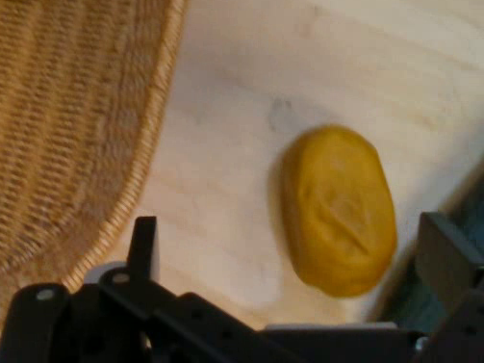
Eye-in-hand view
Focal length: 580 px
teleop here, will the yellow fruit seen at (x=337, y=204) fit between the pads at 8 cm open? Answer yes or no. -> yes
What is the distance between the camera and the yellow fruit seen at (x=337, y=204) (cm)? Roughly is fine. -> Roughly 29 cm from the viewpoint.
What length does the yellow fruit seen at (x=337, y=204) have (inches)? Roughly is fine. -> Roughly 3 in.
